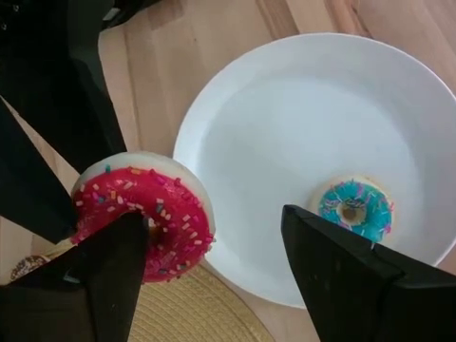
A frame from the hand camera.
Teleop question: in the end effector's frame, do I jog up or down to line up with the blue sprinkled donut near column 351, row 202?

Move the gripper down.

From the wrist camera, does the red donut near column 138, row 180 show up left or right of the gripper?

Left, I think.

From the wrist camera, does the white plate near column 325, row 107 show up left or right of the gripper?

Right, I think.

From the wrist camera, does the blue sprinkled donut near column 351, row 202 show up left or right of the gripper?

Right, I think.

